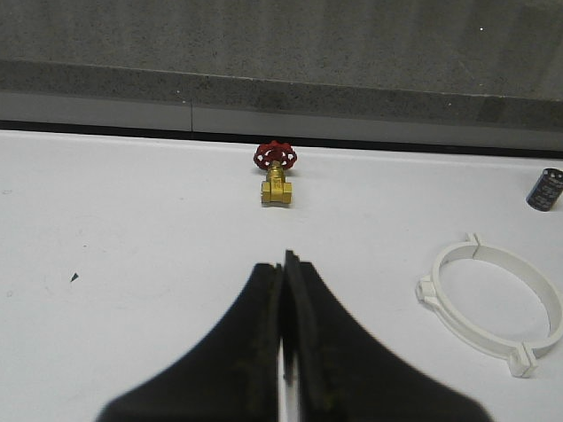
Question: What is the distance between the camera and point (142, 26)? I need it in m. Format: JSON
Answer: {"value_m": 0.601}

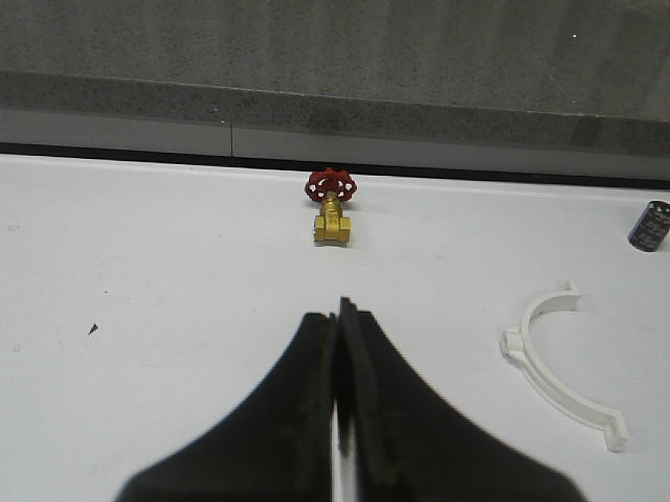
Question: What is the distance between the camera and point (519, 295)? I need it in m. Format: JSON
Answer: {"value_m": 0.468}

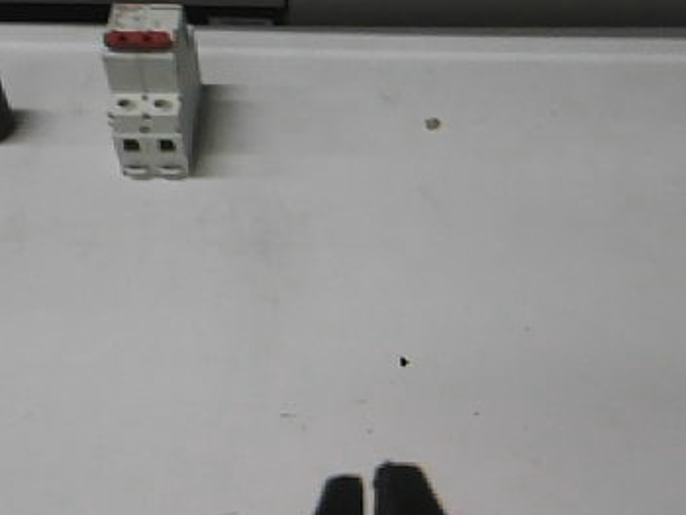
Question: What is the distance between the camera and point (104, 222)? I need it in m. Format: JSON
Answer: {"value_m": 0.487}

